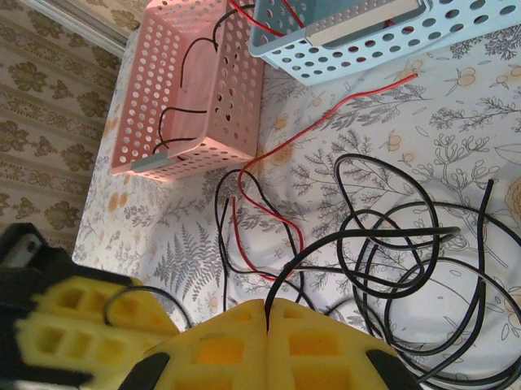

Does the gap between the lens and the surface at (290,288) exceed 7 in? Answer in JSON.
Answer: {"answer": true}
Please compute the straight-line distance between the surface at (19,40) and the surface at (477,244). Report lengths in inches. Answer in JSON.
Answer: {"answer_in": 35.2}
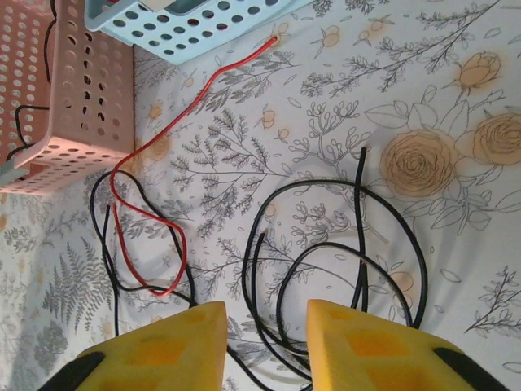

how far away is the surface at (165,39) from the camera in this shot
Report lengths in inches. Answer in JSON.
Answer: {"answer_in": 9.9}
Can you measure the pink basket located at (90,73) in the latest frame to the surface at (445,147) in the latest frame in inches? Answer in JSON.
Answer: {"answer_in": 11.4}
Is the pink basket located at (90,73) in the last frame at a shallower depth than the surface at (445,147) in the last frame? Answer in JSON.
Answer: {"answer": false}
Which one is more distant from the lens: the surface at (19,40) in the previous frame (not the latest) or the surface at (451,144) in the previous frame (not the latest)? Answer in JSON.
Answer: {"answer": "surface at (19,40) in the previous frame (not the latest)"}
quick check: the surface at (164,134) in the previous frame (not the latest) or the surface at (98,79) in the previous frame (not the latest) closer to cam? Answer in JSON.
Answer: {"answer": "surface at (164,134) in the previous frame (not the latest)"}
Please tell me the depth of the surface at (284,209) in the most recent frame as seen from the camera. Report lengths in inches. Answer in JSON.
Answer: {"answer_in": 8.5}
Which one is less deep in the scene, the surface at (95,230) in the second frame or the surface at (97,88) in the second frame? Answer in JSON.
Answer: {"answer": "surface at (97,88) in the second frame"}
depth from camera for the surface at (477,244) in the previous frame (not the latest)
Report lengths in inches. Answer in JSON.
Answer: {"answer_in": 8.2}
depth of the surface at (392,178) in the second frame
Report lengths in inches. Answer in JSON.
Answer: {"answer_in": 7.1}
